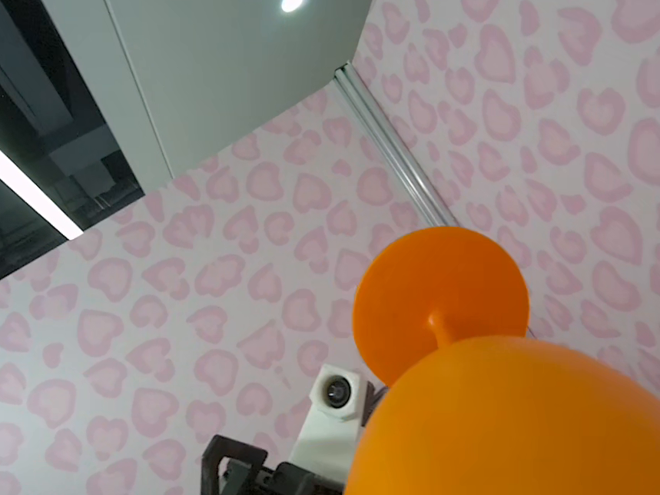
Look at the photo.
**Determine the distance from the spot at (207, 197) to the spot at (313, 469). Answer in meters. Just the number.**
0.649

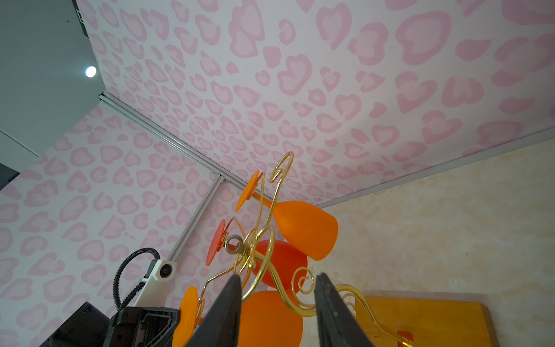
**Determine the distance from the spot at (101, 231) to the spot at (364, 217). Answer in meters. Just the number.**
0.884

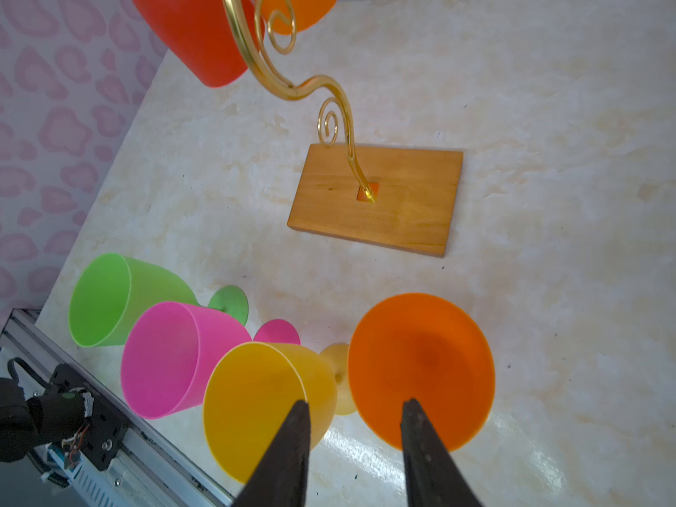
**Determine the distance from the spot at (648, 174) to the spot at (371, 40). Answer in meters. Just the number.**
0.397

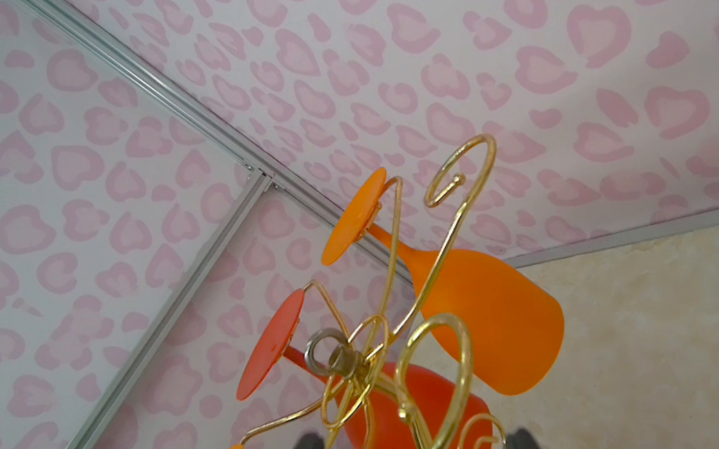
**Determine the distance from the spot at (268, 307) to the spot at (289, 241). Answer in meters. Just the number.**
0.122

